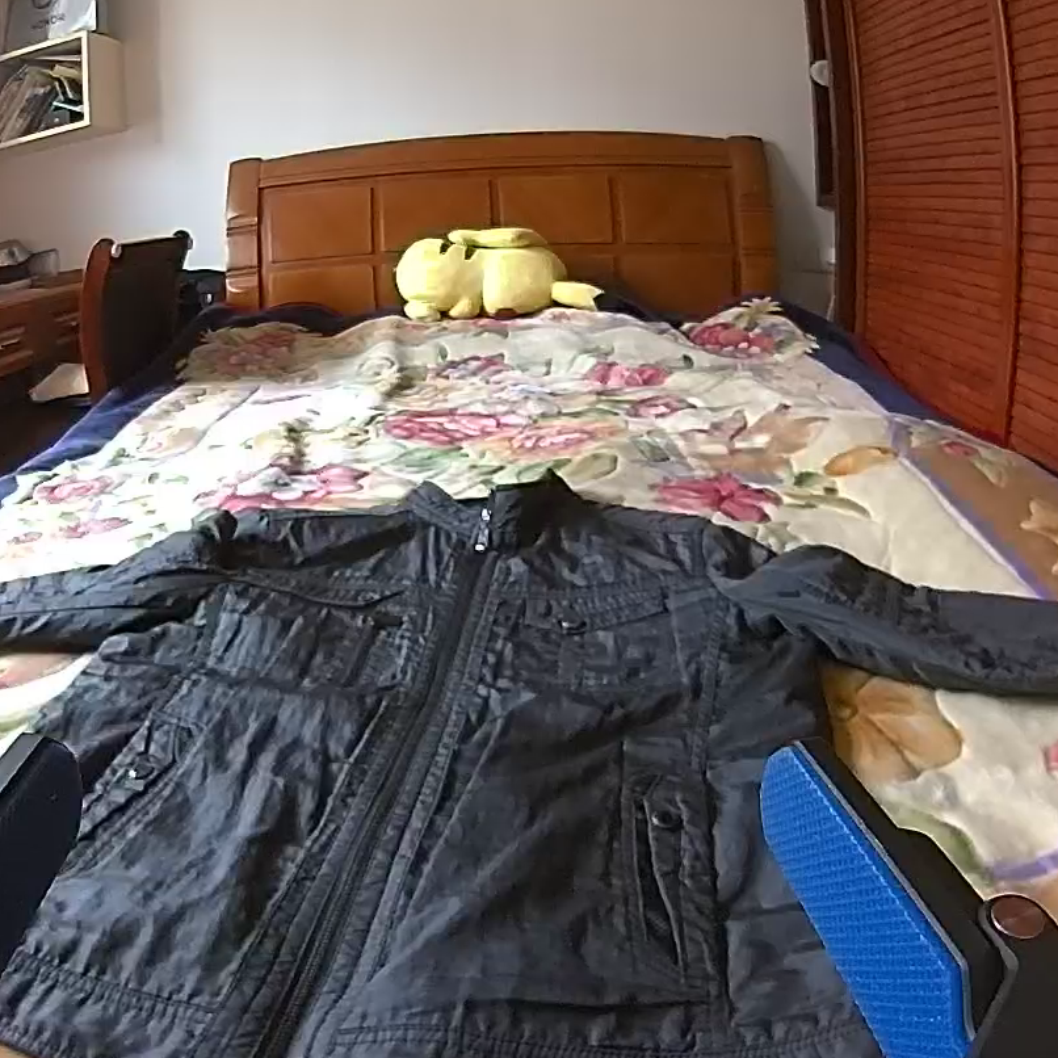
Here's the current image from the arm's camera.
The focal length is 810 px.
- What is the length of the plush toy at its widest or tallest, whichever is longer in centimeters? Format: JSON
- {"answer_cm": 37}
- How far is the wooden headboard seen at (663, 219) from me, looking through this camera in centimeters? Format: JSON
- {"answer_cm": 185}
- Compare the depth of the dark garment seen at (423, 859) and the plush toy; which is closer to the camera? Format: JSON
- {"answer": "dark garment"}
